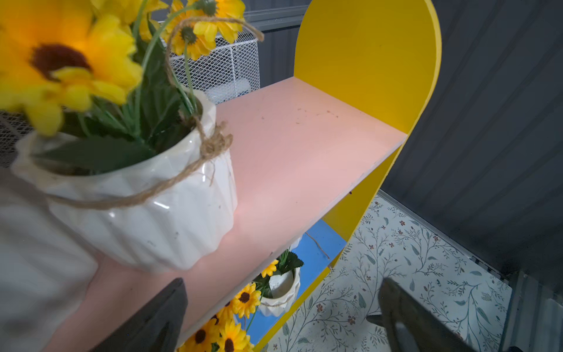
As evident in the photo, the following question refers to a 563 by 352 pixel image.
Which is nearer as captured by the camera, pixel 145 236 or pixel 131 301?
pixel 145 236

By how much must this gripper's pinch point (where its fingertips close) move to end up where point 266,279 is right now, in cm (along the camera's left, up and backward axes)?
(2.2, -9.3, -19.5)

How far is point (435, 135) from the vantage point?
545 millimetres

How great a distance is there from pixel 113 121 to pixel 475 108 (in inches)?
25.77

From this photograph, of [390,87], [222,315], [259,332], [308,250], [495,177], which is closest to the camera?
[222,315]

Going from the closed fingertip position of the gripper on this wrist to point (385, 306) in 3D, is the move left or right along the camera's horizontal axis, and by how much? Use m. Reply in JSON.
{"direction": "right", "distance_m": 0.047}

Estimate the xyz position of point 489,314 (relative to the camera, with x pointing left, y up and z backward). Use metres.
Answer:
(-0.497, -0.311, -0.470)

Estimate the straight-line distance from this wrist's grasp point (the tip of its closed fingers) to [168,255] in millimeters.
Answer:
66

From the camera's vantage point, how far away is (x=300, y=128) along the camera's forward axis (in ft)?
0.788

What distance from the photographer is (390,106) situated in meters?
0.247

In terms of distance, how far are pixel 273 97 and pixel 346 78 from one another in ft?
0.348

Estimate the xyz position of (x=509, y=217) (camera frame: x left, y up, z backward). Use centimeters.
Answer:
(-58.3, -10.0, -50.3)

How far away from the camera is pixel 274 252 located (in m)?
0.142

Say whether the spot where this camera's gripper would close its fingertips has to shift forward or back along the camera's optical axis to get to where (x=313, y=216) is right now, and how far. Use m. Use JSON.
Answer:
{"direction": "forward", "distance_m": 0.066}

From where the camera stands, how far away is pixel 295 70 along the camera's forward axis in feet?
1.132

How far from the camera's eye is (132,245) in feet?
0.326

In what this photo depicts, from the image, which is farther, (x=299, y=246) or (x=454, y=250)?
(x=454, y=250)

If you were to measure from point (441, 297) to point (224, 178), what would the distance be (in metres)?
0.639

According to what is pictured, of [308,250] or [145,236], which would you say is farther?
[308,250]

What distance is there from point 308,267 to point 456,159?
1.616 ft

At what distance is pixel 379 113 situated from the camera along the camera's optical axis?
260mm

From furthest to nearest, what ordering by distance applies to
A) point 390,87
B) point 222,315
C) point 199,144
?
point 390,87, point 222,315, point 199,144

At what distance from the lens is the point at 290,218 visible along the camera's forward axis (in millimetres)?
158

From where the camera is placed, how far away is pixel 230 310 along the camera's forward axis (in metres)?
0.217

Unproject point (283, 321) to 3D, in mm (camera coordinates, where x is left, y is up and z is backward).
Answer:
(-6, -307, -446)

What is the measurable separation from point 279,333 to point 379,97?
0.477m

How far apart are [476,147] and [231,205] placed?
2.076 feet
